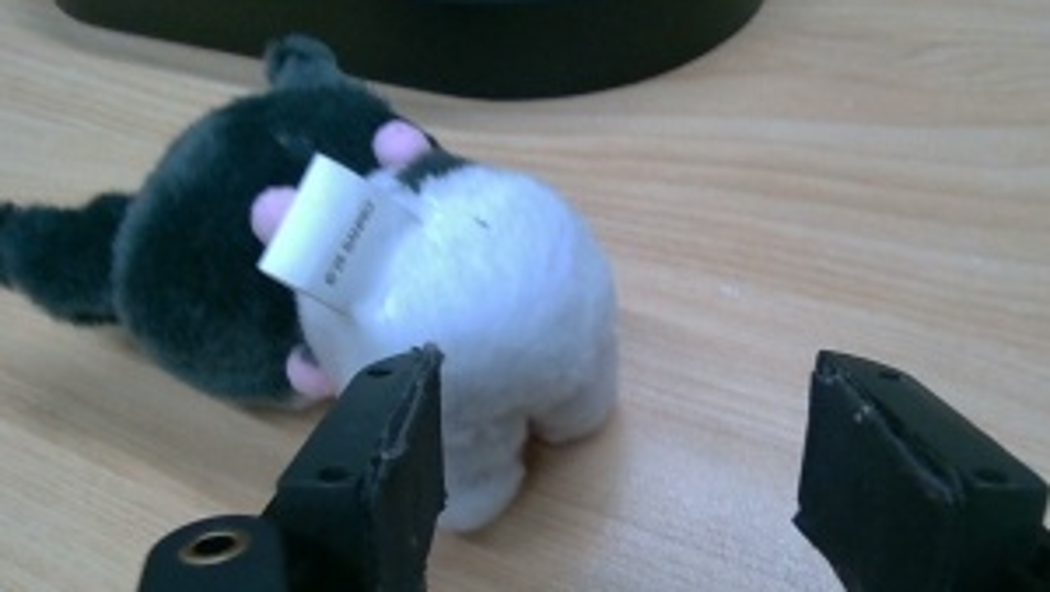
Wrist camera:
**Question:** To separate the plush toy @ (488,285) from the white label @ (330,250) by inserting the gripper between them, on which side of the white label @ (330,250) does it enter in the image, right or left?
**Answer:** right

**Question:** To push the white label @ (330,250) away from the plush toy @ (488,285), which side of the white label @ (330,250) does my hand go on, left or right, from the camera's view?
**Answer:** right

